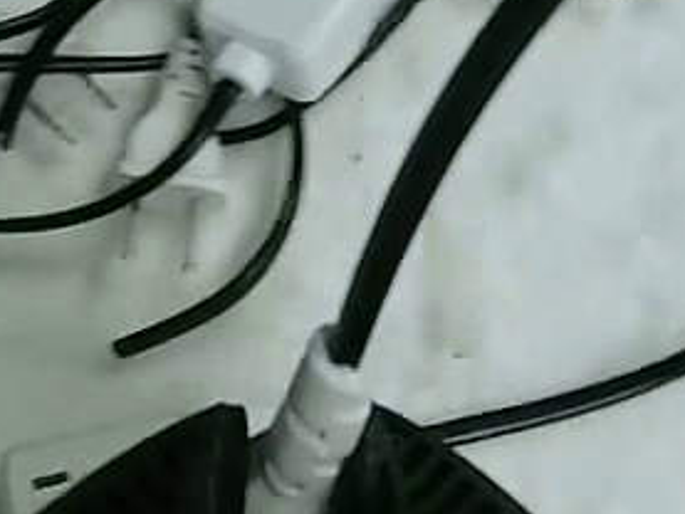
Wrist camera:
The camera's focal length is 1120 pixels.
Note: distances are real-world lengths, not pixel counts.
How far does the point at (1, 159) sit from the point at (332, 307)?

8.4 cm

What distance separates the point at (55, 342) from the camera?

23.4 cm

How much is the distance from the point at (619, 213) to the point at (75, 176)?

11.8 cm

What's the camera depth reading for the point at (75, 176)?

24.9 cm

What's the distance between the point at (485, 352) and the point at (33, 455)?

9.2 cm

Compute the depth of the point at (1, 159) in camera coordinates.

25.2 cm

